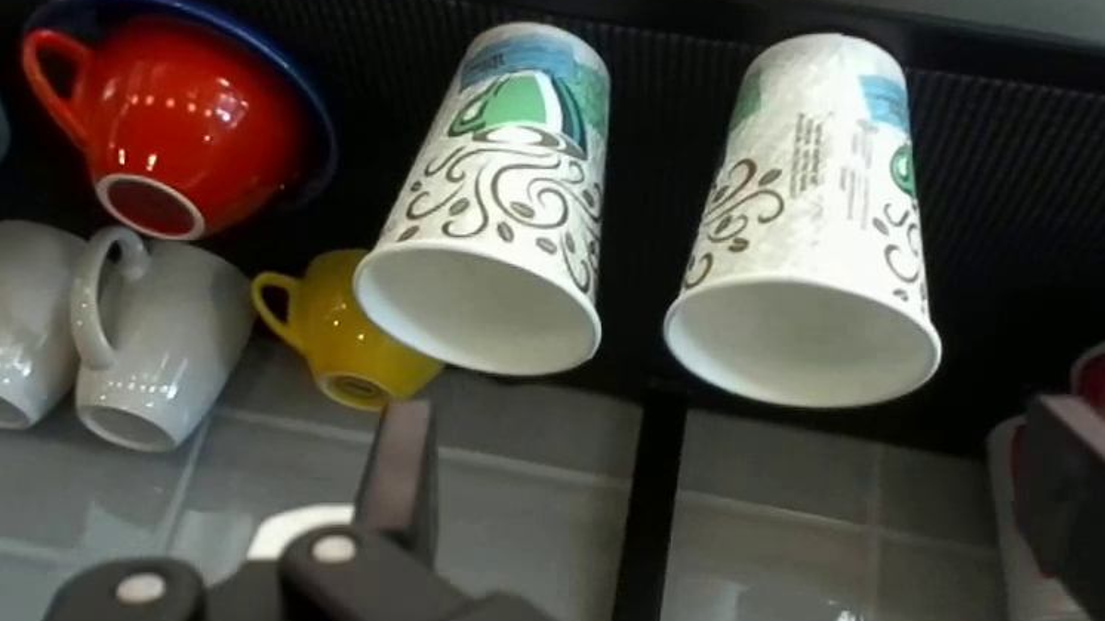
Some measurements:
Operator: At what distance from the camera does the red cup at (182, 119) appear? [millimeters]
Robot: 427 mm
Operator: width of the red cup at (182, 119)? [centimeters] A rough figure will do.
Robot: 8 cm
